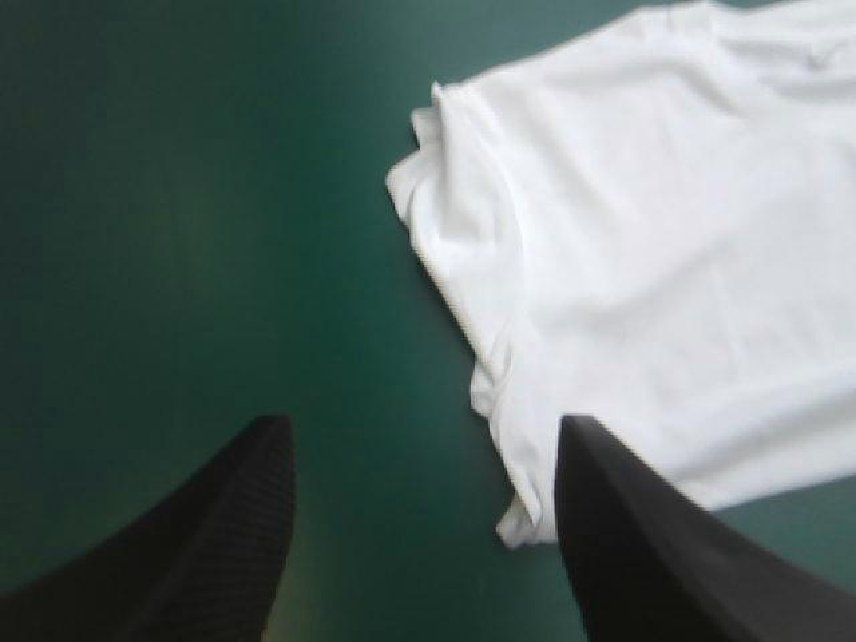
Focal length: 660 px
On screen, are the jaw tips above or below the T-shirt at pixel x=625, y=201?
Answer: below
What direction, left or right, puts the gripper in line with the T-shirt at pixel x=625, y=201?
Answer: right
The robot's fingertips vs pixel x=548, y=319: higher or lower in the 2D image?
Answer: lower
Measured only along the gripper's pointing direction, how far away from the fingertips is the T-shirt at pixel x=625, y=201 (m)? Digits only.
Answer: 0.32
